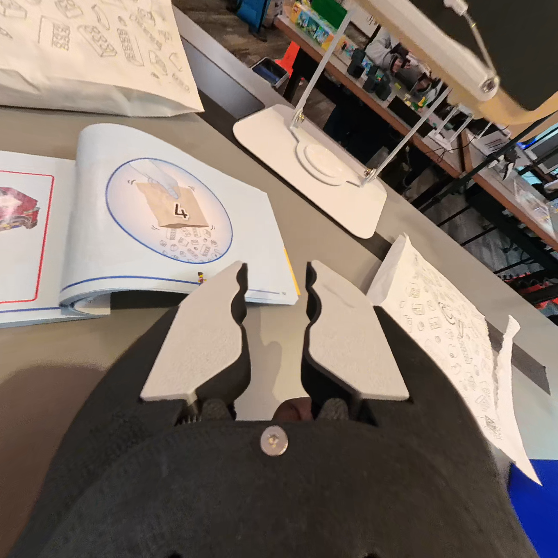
Does the camera see the surface at (x=481, y=34) from a shorter distance than the surface at (x=394, y=337)? -> No
Would you say the surface at (x=428, y=143) is behind the surface at (x=139, y=95), depth-wise, from the camera's view? -> Yes
Checking: how far is the surface at (x=79, y=271) from the surface at (x=428, y=143)? -> That's roughly 156.5 centimetres.
The surface at (x=443, y=245) or the surface at (x=113, y=206), farther from camera? -> The more distant is the surface at (x=443, y=245).
distance from camera to the surface at (x=79, y=271)? -> Looks like 11.7 centimetres.
Using depth, how far is the surface at (x=113, y=206) from the surface at (x=481, y=34)? -> Close to 36.9 centimetres.
Compute the norm of the vector from the surface at (x=139, y=95) to the surface at (x=394, y=337). -> About 28.4 centimetres apart.
